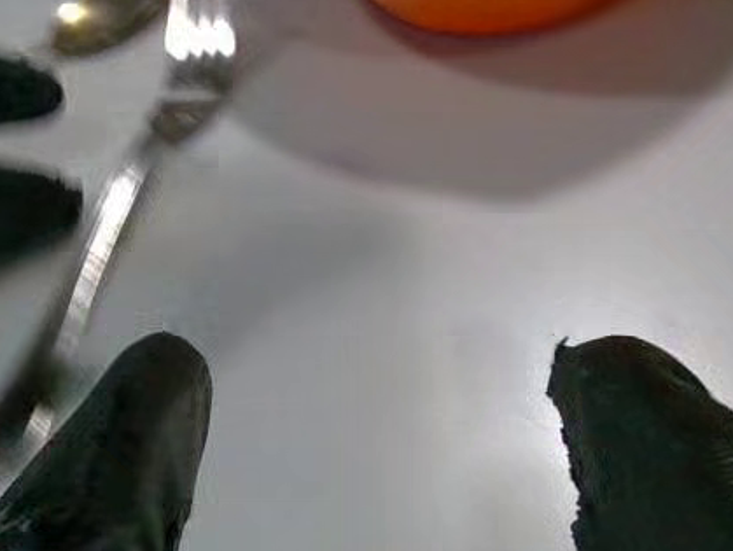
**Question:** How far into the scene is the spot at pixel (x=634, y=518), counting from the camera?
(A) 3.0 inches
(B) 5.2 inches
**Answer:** A

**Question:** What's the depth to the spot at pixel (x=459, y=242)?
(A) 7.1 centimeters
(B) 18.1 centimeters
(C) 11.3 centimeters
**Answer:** B

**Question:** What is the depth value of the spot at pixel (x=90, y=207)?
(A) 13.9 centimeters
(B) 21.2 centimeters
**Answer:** B

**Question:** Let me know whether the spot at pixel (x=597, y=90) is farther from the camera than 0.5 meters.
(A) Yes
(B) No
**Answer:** B

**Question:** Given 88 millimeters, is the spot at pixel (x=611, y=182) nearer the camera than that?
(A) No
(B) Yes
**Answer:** A

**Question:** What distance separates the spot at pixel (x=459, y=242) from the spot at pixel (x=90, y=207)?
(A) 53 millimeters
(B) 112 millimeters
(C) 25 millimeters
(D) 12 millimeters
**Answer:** B

